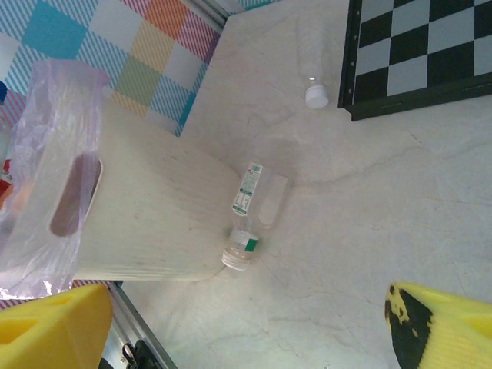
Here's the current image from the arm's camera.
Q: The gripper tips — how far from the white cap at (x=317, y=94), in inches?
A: Around 14.7 in to the white cap at (x=317, y=94).
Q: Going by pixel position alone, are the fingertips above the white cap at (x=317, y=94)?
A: No.
